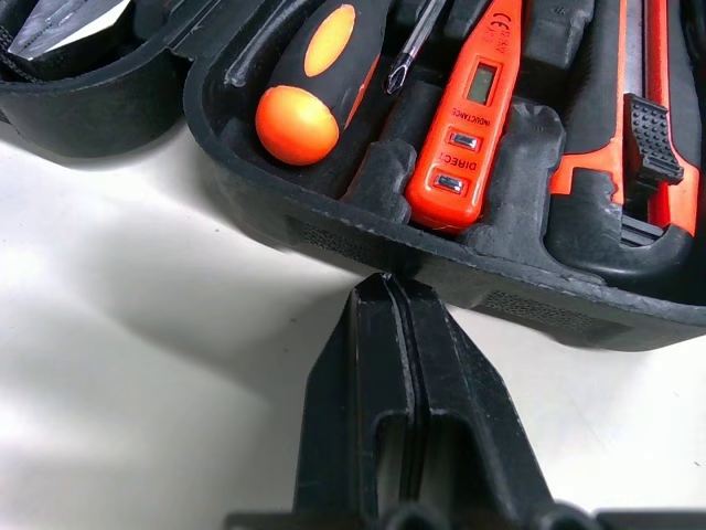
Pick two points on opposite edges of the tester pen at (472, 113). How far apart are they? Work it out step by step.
Physical span ≈ 1.7 cm
Edge pixels: (439, 104), (504, 122)
Apparent span = √((504 − 439)² + (122 − 104)²) = 67 px
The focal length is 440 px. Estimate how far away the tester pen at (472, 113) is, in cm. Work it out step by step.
Distance = focal length × physical span / apparent span = 440 × 1.7 / 67 = 11.2 cm
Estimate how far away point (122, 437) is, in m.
0.089
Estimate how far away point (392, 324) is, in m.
0.072
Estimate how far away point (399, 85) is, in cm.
12.1
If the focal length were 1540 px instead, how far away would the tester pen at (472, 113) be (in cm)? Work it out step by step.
Distance = focal length × physical span / apparent span = 1540 × 1.7 / 67 = 39.1 cm
